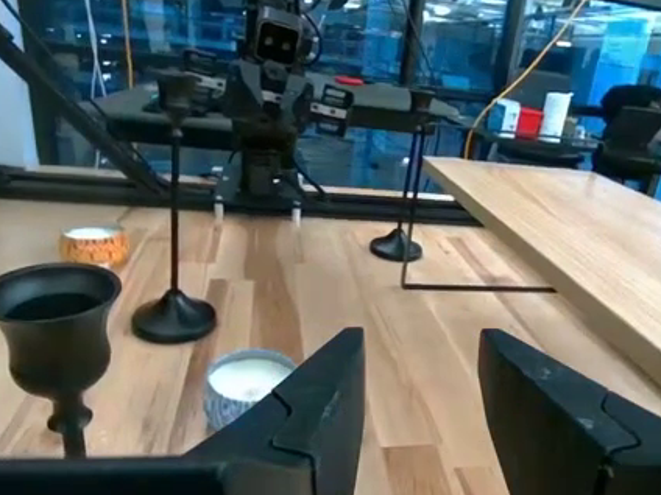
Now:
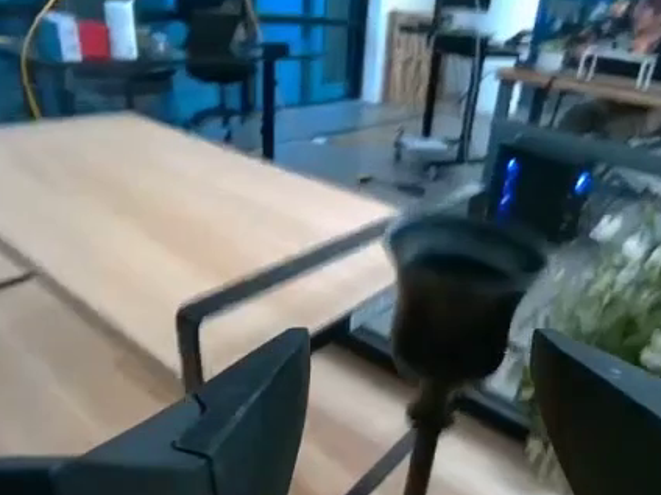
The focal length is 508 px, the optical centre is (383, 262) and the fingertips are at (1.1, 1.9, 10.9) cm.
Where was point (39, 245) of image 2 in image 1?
[553, 253]
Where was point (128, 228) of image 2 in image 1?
[622, 258]
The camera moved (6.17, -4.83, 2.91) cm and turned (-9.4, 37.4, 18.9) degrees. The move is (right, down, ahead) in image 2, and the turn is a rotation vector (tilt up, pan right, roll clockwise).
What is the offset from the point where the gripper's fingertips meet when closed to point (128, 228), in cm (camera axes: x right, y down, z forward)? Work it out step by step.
Match in image 1: (622, 258)
Lens distortion: small
With the camera's turn undone = (622, 258) rotated by (9.4, -37.4, -18.9) degrees = (252, 156)
Parallax in x = 252 − 128 = 124 px
Pixels from centre = 252 − 383 = -131 px
Depth = (focal length × move right − pixels from centre × move ahead) ÷ parallax = (508 × 6.17 − (-131) × 2.91) ÷ 124 = (3134.36 − (-381.21)) ÷ 124 = 3515.57 ÷ 124 = 28.4 cm
Right of the camera = (x − centre x) × depth ÷ focal length = (128 − 383) × 28.4 ÷ 508 = -14.3 cm
Down from the camera = (y − centre y) × depth ÷ focal length = (228 − 262) × 28.4 ÷ 508 = -1.9 cm
Offset = (right, down, depth) − fingertips = (-14.3, -1.9, 28.4) − (1.1, 1.9, 10.9) = (-15.4, -3.8, 17.5) cm
Would the fingertips close on that exact spot? no
